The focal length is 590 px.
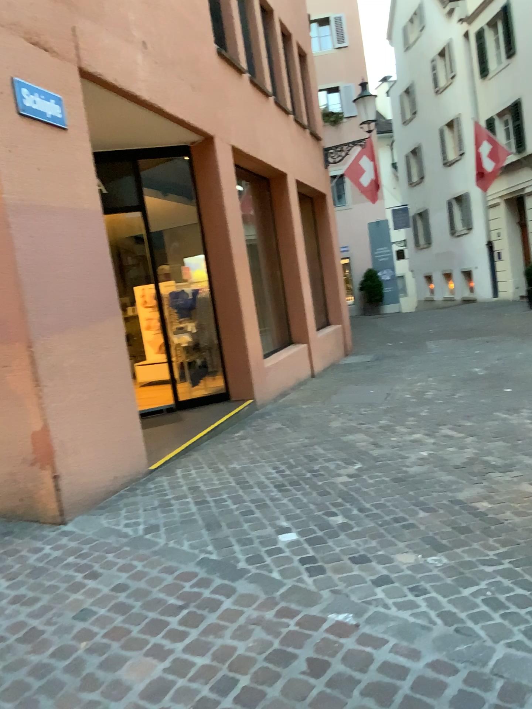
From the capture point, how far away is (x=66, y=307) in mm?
3674

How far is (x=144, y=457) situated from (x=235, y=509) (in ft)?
4.45

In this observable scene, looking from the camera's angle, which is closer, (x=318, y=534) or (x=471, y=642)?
(x=471, y=642)

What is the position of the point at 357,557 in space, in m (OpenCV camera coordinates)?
(0.41, 0.94, 2.63)

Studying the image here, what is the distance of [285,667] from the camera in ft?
6.32

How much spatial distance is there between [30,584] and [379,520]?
1.70 m

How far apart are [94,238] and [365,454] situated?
247 centimetres

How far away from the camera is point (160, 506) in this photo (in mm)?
3498

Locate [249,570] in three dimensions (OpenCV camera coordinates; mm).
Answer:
(-67, 983, 2596)

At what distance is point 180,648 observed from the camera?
6.88 feet

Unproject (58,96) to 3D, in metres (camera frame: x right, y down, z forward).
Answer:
(-1.33, -1.61, 3.81)

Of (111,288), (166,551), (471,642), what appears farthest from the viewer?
(111,288)

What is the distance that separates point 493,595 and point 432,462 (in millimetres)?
1862

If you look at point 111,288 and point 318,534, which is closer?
point 318,534

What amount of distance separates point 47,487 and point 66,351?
0.82 metres

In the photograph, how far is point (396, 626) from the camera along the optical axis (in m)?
2.08

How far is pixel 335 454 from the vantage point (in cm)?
442

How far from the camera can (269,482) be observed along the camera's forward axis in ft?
12.6

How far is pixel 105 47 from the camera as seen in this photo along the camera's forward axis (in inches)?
172

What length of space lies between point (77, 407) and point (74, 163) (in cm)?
159

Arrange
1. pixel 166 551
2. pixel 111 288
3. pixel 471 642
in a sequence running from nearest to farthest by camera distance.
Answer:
pixel 471 642
pixel 166 551
pixel 111 288

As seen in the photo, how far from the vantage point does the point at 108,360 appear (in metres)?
4.02
